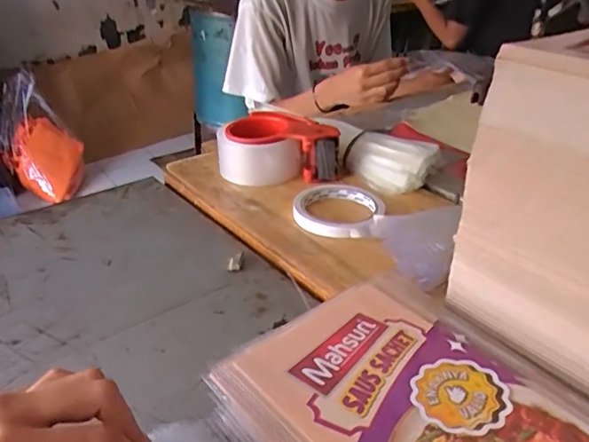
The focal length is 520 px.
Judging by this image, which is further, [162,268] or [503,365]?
[162,268]

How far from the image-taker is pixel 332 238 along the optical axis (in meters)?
0.515

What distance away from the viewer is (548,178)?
0.296 m

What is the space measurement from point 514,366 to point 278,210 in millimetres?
305

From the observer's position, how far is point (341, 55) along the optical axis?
1180 mm

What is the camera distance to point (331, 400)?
29.9 cm

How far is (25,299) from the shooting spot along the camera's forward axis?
1.451 feet

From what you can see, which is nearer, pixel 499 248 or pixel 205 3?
pixel 499 248

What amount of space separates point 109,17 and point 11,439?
2655mm

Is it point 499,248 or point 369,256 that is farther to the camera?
point 369,256

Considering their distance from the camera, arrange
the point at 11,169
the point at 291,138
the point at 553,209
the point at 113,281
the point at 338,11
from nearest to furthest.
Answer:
the point at 553,209, the point at 113,281, the point at 291,138, the point at 338,11, the point at 11,169

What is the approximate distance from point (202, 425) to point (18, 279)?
0.245m

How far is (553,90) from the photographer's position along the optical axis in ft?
0.936

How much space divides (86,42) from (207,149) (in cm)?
209.6

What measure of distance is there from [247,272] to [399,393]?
0.689 ft

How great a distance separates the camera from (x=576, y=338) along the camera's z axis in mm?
320

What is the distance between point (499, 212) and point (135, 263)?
33.0cm

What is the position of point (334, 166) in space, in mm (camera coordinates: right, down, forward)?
(47, -64, 615)

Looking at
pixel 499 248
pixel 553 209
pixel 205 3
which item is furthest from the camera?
pixel 205 3

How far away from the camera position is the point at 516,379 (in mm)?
314

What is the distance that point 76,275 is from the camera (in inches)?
18.82

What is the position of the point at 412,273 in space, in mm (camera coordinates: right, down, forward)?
(101, 45, 447)

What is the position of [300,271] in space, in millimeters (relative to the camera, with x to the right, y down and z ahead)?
(5, 46, 475)
